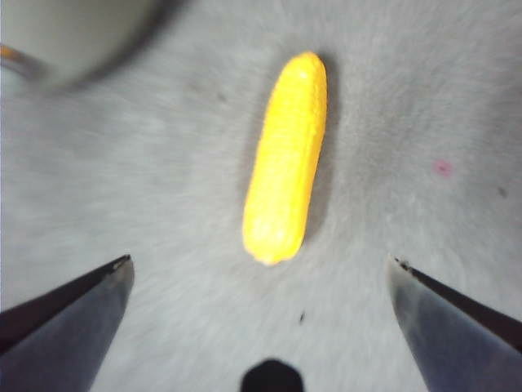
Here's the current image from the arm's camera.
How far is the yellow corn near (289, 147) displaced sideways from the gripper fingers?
14 mm right.
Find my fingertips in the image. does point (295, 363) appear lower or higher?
Point (295, 363) is lower in the image.
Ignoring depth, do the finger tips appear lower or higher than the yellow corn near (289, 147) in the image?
In the image, the finger tips appear lower than the yellow corn near (289, 147).
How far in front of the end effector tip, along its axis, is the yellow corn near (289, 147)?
About 107 mm, forward only.
